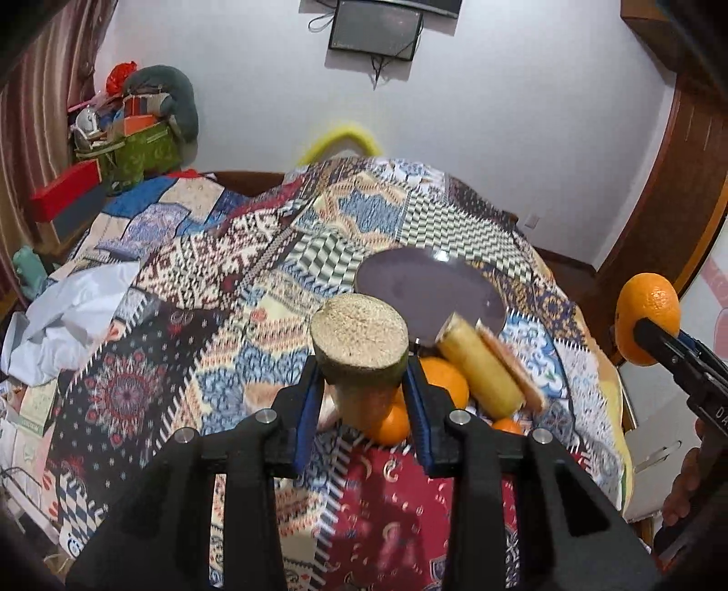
> Need to know how much deeper the patchwork quilt near (191,291) is than the yellow-green sugarcane stalk near (359,339). In cm, please.
19.5
> Is the dark round plate near (427,286) in excess of 20 centimeters from the lens?
yes
> Pixel (293,298) or pixel (355,128): which one is nearer the camera?
pixel (293,298)
> What's the depth to pixel (300,123)? In cm, please.
122.1
> What is the true 3D distance from the yellow-green sugarcane stalk near (359,339) to the dark round plate near (427,286)? In cm, please.
28.2
